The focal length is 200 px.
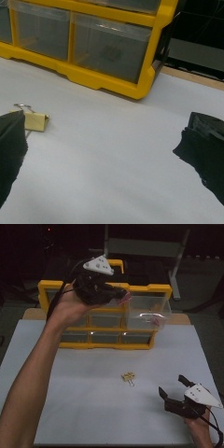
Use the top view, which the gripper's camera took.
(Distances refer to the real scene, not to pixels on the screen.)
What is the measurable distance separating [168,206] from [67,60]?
251 millimetres

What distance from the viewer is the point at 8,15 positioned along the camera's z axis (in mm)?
330

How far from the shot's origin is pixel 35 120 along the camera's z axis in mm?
221

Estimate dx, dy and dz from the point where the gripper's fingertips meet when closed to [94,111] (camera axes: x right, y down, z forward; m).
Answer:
(-0.018, -0.007, 0.166)

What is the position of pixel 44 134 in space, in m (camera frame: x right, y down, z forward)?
(-0.078, 0.026, 0.225)

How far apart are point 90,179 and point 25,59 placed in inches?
10.48

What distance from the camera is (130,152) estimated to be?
22.8cm

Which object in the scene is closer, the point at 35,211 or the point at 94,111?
the point at 35,211

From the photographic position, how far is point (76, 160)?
0.204 m

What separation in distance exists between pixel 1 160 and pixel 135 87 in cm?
24.8

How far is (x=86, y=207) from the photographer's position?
0.548ft

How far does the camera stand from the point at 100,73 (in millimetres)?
320

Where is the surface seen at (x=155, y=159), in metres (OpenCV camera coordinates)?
(0.046, 0.051, 0.226)

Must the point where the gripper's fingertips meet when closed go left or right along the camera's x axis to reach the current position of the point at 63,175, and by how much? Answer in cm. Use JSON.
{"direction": "left", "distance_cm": 3.9}

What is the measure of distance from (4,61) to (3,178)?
349mm

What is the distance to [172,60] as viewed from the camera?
5.345 ft

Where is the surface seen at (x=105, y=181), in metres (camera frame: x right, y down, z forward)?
(-0.007, 0.065, 0.191)

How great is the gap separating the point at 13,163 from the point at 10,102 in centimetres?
20.9

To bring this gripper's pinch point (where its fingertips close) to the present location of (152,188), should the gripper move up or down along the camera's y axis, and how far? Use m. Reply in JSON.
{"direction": "down", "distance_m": 0.065}

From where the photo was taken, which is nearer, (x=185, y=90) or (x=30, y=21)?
(x=30, y=21)

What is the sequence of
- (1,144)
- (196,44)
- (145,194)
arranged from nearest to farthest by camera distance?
(1,144)
(145,194)
(196,44)

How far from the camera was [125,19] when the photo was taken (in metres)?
0.263

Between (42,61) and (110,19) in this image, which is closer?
(110,19)

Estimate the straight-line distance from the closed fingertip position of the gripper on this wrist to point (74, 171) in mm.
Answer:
100

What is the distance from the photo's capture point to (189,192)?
19.9 cm

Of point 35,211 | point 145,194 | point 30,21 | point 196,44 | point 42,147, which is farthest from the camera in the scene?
point 196,44

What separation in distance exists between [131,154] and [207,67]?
5.073 ft
